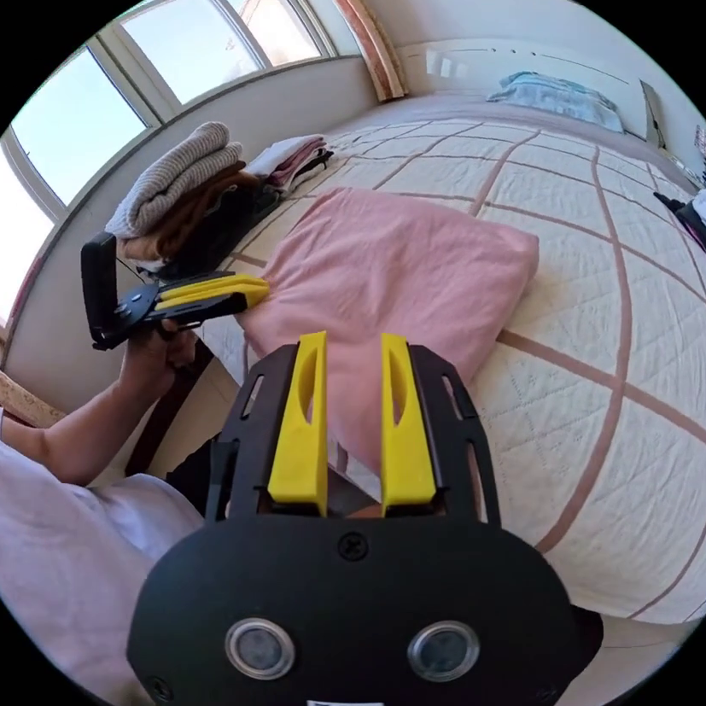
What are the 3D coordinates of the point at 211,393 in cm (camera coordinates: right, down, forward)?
(-67.1, 18.5, 100.8)

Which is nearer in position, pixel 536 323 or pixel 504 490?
pixel 504 490

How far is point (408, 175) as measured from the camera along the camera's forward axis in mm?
312

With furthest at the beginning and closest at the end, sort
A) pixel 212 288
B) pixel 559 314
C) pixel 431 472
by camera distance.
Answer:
pixel 212 288
pixel 559 314
pixel 431 472

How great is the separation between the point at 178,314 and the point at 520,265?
0.862ft

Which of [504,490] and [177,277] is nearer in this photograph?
[504,490]

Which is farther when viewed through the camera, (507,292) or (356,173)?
(356,173)

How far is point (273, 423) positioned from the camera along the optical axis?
2.97 inches

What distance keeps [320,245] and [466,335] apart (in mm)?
155

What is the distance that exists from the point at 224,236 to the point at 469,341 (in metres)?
0.427

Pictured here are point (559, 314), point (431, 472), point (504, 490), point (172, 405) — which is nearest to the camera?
point (431, 472)

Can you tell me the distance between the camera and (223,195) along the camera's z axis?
334 millimetres

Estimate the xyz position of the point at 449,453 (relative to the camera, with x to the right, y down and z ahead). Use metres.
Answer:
(0.030, 0.031, 0.066)

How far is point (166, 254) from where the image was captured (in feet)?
0.964

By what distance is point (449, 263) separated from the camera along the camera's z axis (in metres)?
0.160

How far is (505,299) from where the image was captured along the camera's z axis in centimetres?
13.4

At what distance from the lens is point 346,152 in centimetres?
49.1

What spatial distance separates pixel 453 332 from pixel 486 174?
0.972ft

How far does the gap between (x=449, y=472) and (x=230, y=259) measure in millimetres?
430

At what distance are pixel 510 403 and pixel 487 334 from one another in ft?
0.147

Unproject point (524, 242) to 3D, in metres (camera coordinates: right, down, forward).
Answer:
(0.124, -0.083, 0.139)

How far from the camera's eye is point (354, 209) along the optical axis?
0.694ft

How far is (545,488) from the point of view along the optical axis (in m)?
0.096
